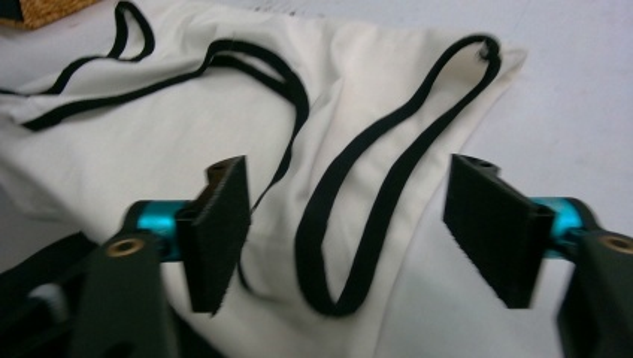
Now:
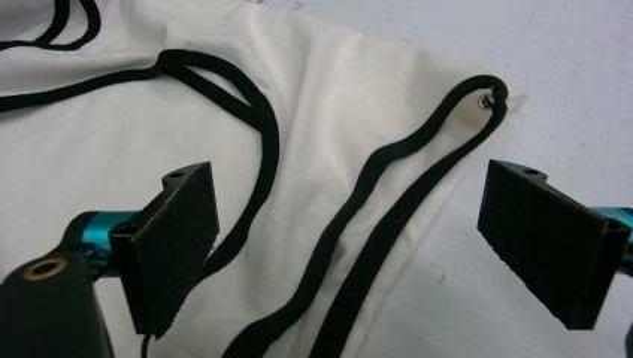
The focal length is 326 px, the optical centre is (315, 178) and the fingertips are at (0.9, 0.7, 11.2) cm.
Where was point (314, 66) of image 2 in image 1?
[336, 52]
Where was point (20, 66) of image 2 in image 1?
[101, 74]
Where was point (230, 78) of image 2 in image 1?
[267, 59]
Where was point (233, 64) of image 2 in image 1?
[270, 50]
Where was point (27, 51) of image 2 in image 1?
[105, 62]
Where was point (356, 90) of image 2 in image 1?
[372, 68]
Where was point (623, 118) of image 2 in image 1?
[619, 69]
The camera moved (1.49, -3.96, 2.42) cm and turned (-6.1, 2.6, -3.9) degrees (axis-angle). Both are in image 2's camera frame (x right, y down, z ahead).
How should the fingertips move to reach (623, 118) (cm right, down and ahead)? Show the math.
Match in image 1: (619, 69)
Lens distortion: small
Corrected for the turn = (619, 69) rotated by (6.1, -2.6, 3.9) degrees = (611, 55)
Parallax in y = 55 - 118 = -63 px
Pixels from centre = 55 - 178 = -123 px
Depth = (focal length * move down - pixels from centre * move ahead) / parallax = (326 * (-3.96) - (-123) * 2.42) / (-63) = (-1290.96 - (-297.66)) / (-63) = -993.3 / (-63) = 15.8 cm
Right of the camera ~ 15.1 cm
Down from the camera ~ -2.9 cm
Offset = (right, down, depth) - fingertips = (15.1, -2.9, 15.8) - (0.9, 0.7, 11.2) = (14.2, -3.6, 4.6) cm
Would the fingertips close on that exact spot? no
